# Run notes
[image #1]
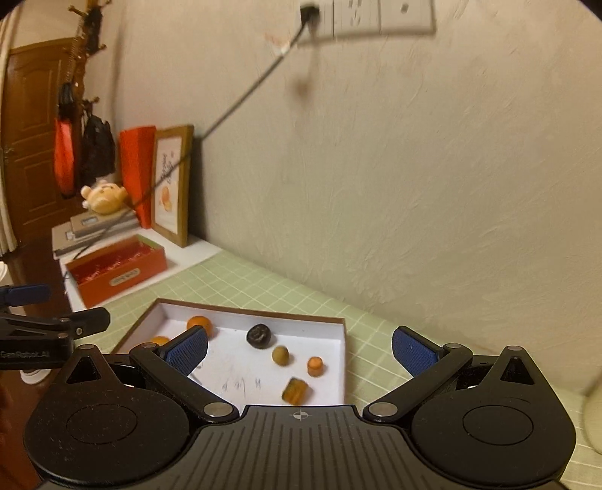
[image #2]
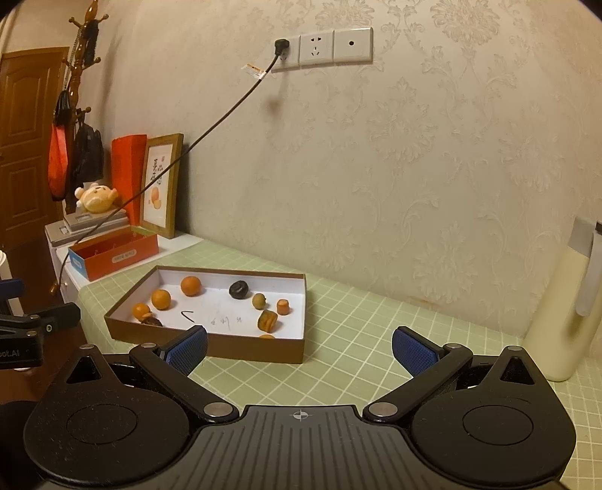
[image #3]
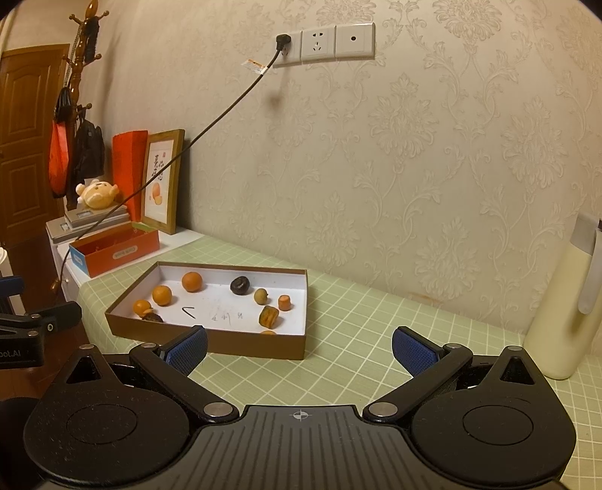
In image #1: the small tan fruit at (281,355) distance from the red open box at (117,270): 413 mm.
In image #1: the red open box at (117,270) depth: 529 mm.
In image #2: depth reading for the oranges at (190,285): 532 mm.
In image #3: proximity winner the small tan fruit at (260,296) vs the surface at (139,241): The small tan fruit at (260,296).
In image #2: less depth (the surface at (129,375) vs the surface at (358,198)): The surface at (129,375).
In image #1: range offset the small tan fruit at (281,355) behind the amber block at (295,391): 66 mm.
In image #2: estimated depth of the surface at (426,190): 489 mm.
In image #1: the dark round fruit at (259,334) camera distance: 418 mm.
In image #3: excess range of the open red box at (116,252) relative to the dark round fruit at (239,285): 83 mm.
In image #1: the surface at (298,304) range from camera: 525 mm.
